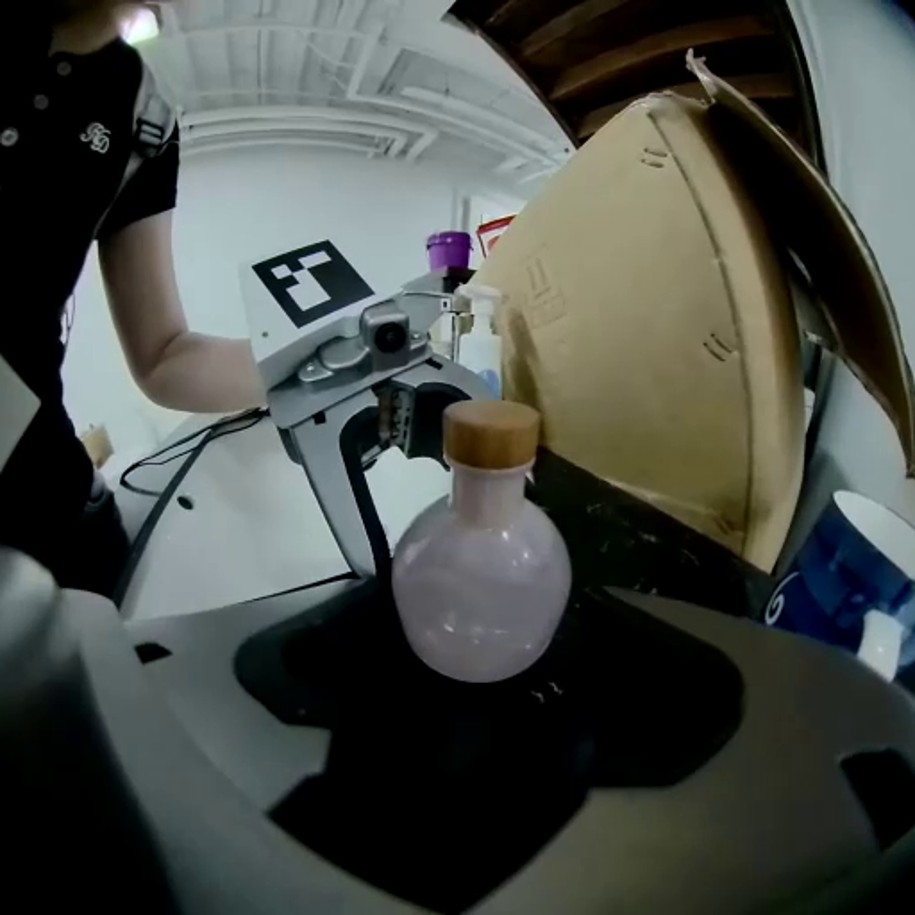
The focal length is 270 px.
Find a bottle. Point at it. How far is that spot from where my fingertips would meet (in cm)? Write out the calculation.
Where the fingertips would meet: at (465, 579), depth: about 10.7 cm
Bottle: at (478, 581), depth: about 6.3 cm
Ahead = object depth - fingertip depth = 6.3 - 10.7 = -4.4 cm
Right of the fingertips: about 0.6 cm
Down from the fingertips: about -2.1 cm
Total distance = sqrt(ahead^2 + right^2 + down^2) = sqrt((-4.4)^2 + 0.6^2 + (-2.1)^2) = 4.9 cm
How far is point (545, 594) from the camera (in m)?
0.07
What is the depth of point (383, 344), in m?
0.14
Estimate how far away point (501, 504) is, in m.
0.07
